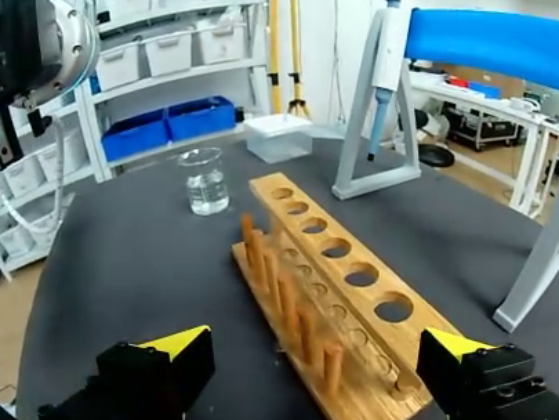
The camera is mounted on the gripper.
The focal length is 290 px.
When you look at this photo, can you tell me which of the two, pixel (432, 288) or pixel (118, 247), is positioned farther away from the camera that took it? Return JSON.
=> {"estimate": "pixel (118, 247)"}
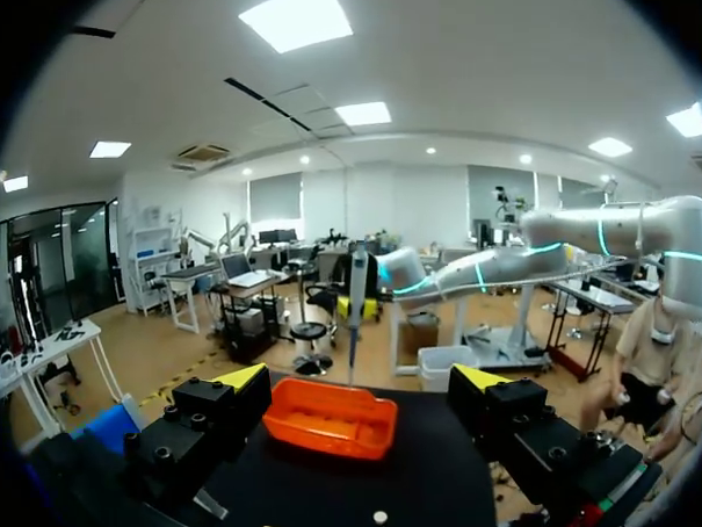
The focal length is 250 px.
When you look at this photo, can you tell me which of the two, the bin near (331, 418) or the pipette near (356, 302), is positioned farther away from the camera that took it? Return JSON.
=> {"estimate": "bin"}
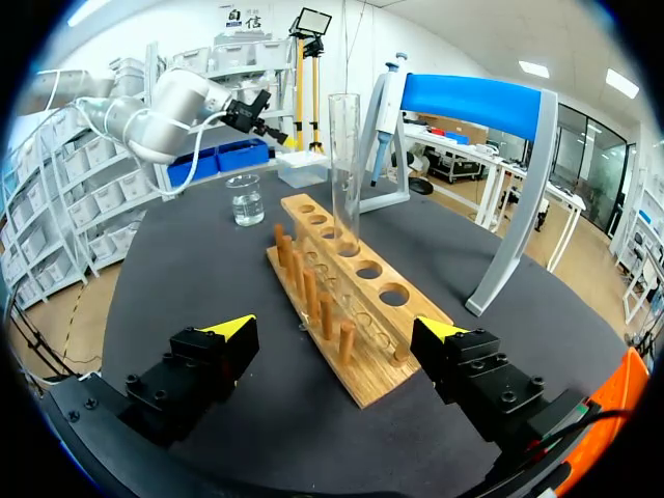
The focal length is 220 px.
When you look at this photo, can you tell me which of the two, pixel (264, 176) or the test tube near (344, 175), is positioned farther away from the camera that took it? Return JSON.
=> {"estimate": "pixel (264, 176)"}
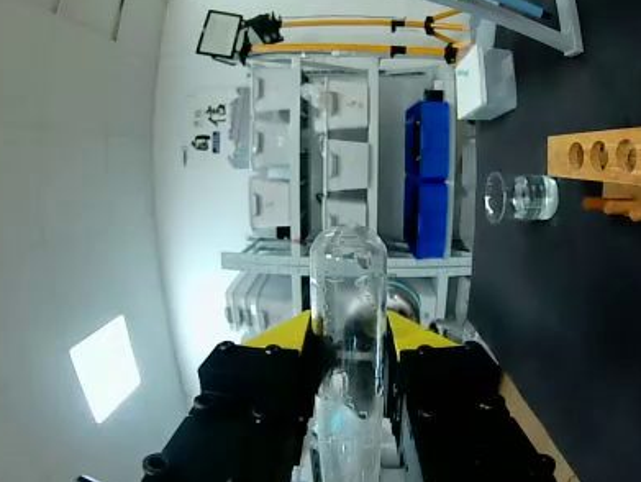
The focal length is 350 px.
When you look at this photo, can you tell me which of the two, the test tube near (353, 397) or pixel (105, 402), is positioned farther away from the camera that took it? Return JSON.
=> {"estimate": "pixel (105, 402)"}
